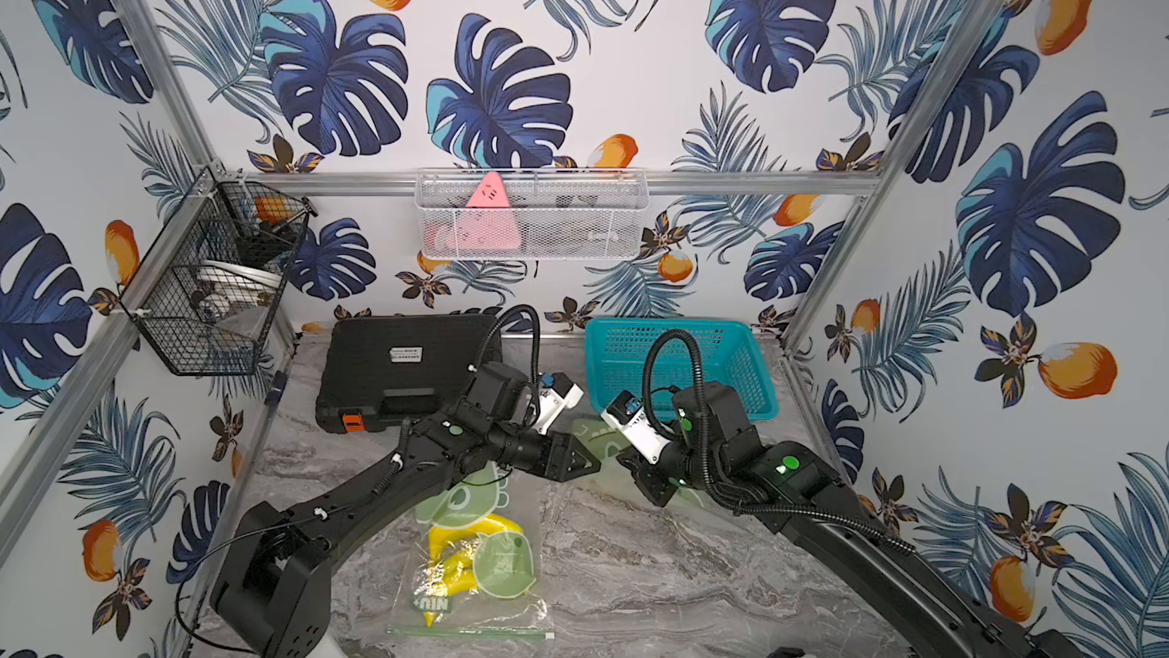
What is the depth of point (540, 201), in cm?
96.0
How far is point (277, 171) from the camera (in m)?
0.95
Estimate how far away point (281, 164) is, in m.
0.95
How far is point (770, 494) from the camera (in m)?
0.50
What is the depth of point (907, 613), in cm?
44.1
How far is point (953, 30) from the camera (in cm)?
77.6
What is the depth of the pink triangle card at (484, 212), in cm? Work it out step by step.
Edges: (484, 174), (484, 250)
Real size ~ 13.1 cm
Size in pixels = 250 - 174 = 76 px
Focal length ~ 530 px
Distance = focal length * real size / size in pixels = 530 * 13.1 / 76 = 91.4 cm
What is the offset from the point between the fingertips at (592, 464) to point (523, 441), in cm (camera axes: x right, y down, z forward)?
-10.2, -3.9, -7.3
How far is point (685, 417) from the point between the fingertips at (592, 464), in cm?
22.2
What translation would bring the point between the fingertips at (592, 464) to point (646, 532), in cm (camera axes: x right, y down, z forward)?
12.2, 14.3, 16.6
